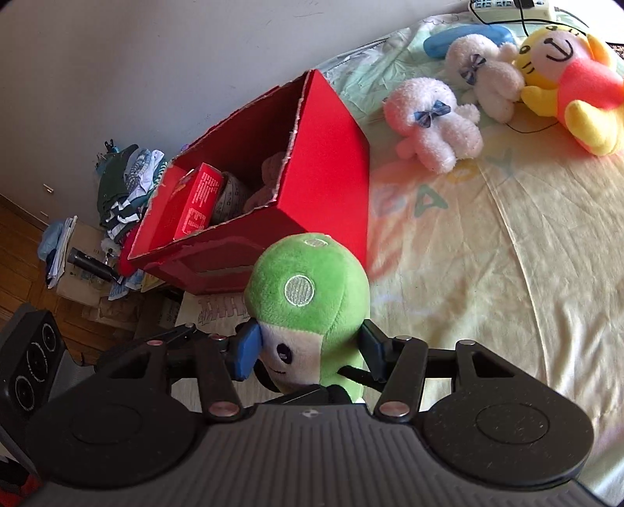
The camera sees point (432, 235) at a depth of 26 cm.
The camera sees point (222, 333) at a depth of 37 cm.
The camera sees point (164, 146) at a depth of 88 cm.
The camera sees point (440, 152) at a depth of 25 cm.
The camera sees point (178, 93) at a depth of 68 cm.
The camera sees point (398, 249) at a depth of 27 cm.
